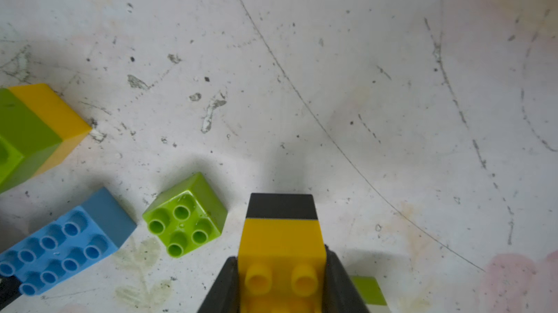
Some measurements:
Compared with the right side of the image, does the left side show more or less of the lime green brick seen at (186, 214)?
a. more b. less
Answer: a
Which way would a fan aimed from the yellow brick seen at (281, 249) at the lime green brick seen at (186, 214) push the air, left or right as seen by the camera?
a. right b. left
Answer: b
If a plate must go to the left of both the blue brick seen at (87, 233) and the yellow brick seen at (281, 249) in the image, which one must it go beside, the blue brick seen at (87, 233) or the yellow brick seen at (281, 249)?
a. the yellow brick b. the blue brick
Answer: b
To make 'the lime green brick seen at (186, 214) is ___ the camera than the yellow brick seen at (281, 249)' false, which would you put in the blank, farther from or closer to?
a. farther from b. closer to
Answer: b
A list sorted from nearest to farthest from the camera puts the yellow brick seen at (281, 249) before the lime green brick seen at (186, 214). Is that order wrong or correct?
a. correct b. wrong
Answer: a
